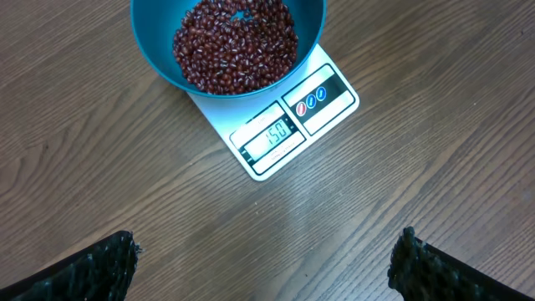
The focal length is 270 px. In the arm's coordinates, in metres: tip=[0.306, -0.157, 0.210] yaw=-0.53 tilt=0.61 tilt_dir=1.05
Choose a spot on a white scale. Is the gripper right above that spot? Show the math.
White scale: at (270, 124)
Spot straight below the gripper: (268, 209)
Error right in the picture ≈ 0.001 m
Error up in the picture ≈ 0.093 m
Picture right, in the arm's axes = (cos(yaw), sin(yaw)) = (cos(-0.53), sin(-0.53)) = (0.863, -0.506)
Picture up, in the arm's axes = (-sin(yaw), cos(yaw)) = (0.506, 0.863)
Move = error right * picture right + error up * picture up = 0.001 * (0.863, -0.506) + 0.093 * (0.506, 0.863) = (0.048, 0.080) m
Target = tip + move = (0.306, -0.157) + (0.048, 0.080) = (0.354, -0.077) m
Distance to move = sqrt(0.048^2 + 0.080^2) = 0.093 m
Lined up (within 0.02 m)? 0.093 >= 0.02, so no
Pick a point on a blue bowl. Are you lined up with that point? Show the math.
Blue bowl: at (156, 15)
Spot straight below the gripper: (268, 209)
Error right in the picture ≈ -0.109 m
Error up in the picture ≈ 0.184 m
Picture right, in the arm's axes = (cos(yaw), sin(yaw)) = (cos(-0.53), sin(-0.53)) = (0.863, -0.506)
Picture up, in the arm's axes = (-sin(yaw), cos(yaw)) = (0.506, 0.863)
Move = error right * picture right + error up * picture up = -0.109 * (0.863, -0.506) + 0.184 * (0.506, 0.863) = (-0.001, 0.214) m
Target = tip + move = (0.306, -0.157) + (-0.001, 0.214) = (0.305, 0.057) m
Distance to move = sqrt((-0.001)^2 + 0.214^2) = 0.214 m
Lined up (within 0.02 m)? 0.214 >= 0.02, so no
